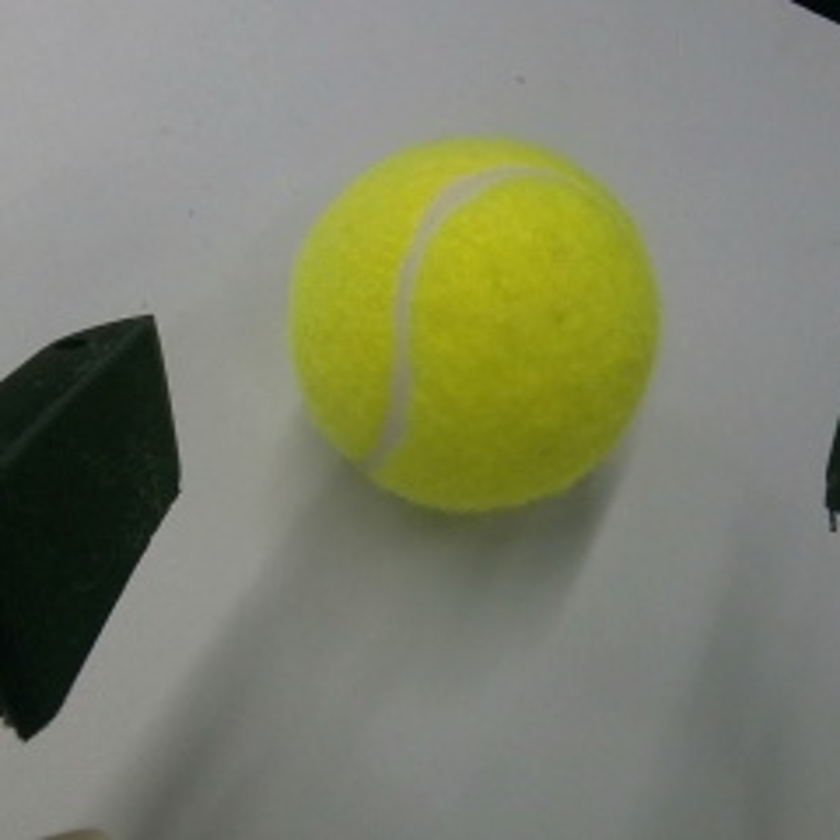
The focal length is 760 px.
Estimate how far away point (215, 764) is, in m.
0.128
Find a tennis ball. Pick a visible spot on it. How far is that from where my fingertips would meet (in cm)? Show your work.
Where the fingertips would meet: pixel (487, 387), depth ≈ 10.8 cm
Tennis ball: pixel (474, 288), depth ≈ 10.9 cm
Ahead = object depth − fingertip depth = 10.9 − 10.8 = 0.1 cm
Right of the fingertips ≈ -0.2 cm
Down from the fingertips ≈ -1.4 cm
Straight-line distance = √(ahead² + right² + down²) = √(0.1² + (-0.2)² + (-1.4)²) = 1.4 cm
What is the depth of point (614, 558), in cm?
16.0
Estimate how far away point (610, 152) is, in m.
0.224
